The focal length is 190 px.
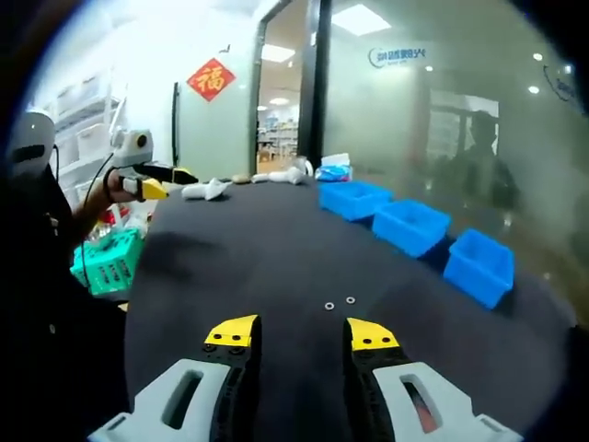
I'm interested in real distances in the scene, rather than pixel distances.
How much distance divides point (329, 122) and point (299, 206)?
55.4 cm

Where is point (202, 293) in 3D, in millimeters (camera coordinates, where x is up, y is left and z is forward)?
(-78, 121, 198)

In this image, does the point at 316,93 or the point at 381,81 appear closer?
the point at 381,81

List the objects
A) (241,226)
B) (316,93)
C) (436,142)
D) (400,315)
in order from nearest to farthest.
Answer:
(400,315)
(241,226)
(436,142)
(316,93)

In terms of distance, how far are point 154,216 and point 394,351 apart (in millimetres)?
515

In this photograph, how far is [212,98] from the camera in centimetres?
126.3

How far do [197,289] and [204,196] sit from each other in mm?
354

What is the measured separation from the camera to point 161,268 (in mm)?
223

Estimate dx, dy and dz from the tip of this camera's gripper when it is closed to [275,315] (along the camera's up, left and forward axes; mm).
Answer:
(-36, 41, 57)

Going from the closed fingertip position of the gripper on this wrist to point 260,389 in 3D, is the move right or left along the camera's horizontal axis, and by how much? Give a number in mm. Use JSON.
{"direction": "left", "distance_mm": 45}

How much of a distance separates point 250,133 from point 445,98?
1575 mm

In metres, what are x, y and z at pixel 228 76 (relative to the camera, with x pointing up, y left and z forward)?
(1.299, 0.653, 1.222)

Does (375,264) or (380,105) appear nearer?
(375,264)

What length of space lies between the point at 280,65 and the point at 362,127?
1339 mm

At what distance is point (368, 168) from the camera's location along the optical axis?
2.242 feet

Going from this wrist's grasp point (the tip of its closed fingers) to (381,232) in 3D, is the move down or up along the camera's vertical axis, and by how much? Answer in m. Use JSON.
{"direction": "up", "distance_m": 0.045}

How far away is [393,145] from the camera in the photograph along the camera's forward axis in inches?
22.16

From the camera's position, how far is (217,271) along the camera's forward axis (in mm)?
238

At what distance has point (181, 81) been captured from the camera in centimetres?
105.3

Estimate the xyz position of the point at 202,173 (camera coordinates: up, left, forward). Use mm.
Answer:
(475, 909, 1522)

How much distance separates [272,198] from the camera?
0.514 meters

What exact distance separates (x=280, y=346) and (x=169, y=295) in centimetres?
14.7

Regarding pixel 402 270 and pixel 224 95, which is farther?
pixel 224 95

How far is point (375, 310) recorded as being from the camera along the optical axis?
7.63 inches

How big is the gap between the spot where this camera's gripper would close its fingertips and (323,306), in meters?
0.080

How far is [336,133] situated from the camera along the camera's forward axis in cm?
78.0

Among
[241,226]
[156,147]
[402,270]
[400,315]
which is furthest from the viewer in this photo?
[156,147]
